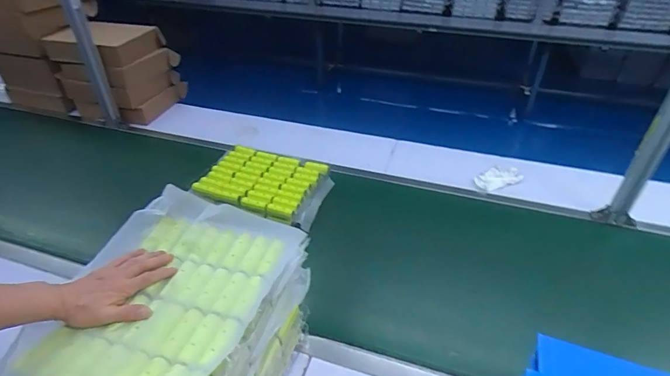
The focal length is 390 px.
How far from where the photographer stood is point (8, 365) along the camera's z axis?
0.489 m

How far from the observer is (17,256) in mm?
1050

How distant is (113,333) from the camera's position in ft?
1.783

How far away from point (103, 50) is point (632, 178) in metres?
1.846

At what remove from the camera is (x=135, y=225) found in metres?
0.694

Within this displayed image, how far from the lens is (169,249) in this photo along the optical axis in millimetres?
671

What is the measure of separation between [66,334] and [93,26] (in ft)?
5.606

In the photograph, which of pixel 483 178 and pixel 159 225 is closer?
pixel 159 225

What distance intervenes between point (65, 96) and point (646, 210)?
254.6 cm

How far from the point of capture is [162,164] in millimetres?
1647

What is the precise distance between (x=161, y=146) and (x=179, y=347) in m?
1.253

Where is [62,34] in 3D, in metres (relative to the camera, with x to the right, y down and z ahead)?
(-1.073, -0.604, 1.527)

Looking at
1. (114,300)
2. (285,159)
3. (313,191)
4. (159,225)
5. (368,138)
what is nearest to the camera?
(114,300)

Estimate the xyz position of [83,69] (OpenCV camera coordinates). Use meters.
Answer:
(-1.029, -0.485, 1.591)

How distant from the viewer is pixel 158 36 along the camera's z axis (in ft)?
5.207

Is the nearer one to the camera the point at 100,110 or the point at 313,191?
the point at 313,191

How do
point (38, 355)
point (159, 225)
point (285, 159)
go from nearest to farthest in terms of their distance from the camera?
point (38, 355), point (159, 225), point (285, 159)

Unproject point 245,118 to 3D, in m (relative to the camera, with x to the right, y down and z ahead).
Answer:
(-0.380, -0.296, 1.645)

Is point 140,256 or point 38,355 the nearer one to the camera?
point 38,355

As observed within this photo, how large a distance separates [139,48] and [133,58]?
46 mm

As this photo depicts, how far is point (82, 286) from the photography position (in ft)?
1.866

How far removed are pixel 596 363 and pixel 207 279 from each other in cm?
59.2

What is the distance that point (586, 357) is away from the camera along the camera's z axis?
1.861 ft
